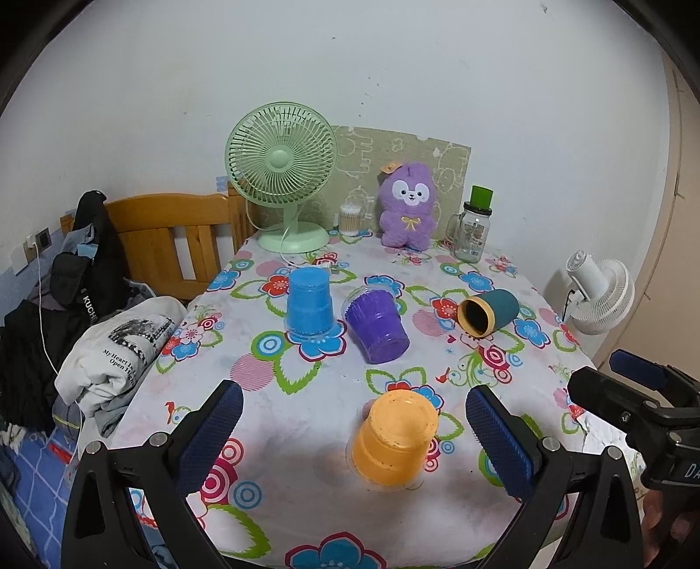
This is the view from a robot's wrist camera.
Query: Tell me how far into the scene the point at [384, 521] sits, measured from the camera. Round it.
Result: Close to 0.17 m.
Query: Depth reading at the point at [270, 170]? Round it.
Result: It's 0.43 m away.
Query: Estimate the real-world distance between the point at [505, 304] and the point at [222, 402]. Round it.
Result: Close to 0.41 m.
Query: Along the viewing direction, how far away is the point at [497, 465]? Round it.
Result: The camera is 0.07 m from the point at [497, 465].
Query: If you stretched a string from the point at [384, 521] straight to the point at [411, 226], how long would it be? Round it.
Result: ~0.58 m
